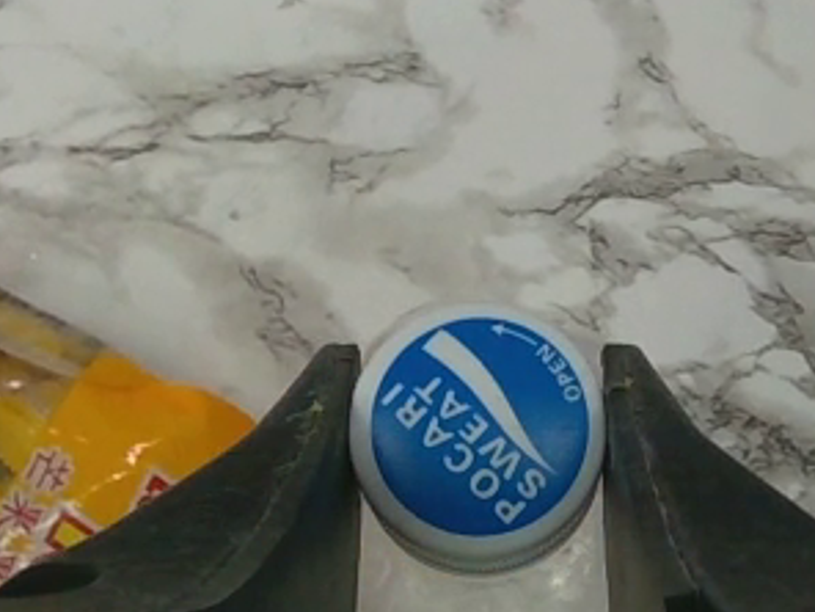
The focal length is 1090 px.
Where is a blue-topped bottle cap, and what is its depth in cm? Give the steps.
Pixel: (480, 425)
Edges: (476, 307), (476, 572)
Span in pixels = 572 - 307 = 265 px
Real span ≈ 2.9 cm
Depth = focal length × real span / span in pixels = 1090 × 2.9 / 265 = 11.9 cm
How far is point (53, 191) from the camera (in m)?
0.365
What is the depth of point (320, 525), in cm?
10.6
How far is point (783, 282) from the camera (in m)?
0.380
